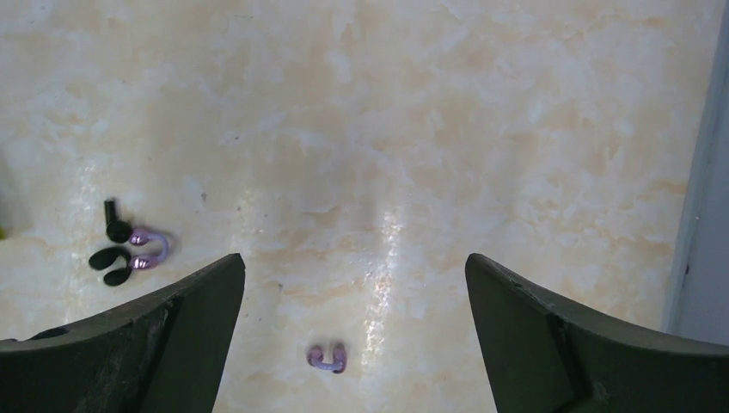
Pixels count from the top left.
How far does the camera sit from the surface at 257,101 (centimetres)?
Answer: 26.3 centimetres.
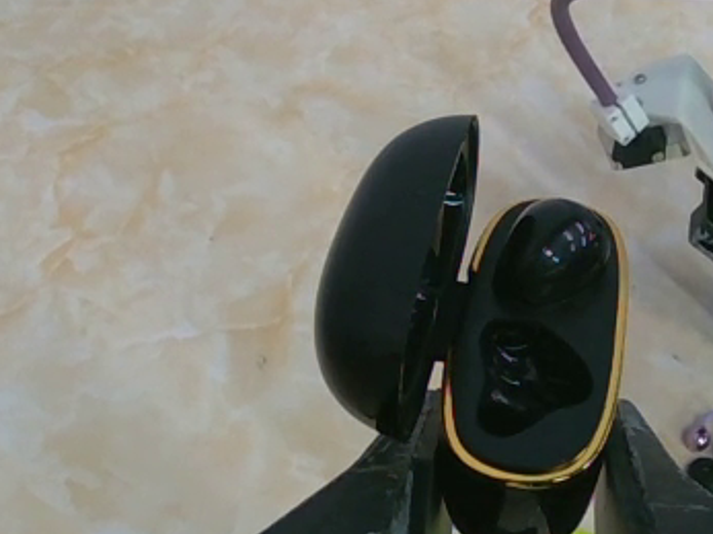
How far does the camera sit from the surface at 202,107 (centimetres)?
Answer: 48.7 centimetres.
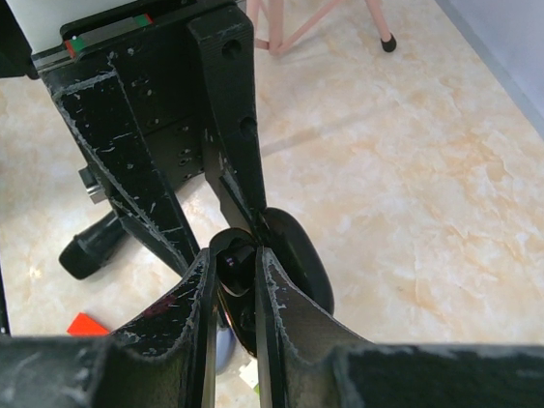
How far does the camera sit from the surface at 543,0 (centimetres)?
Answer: 52.5 centimetres.
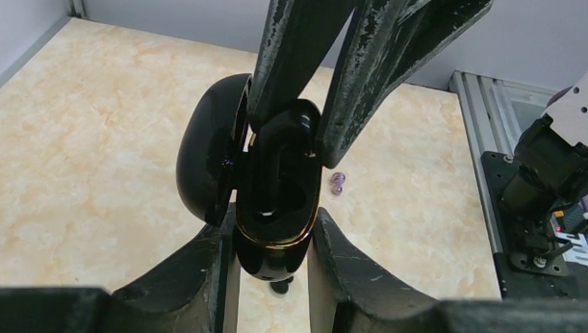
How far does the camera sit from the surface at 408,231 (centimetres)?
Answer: 52.6 centimetres.
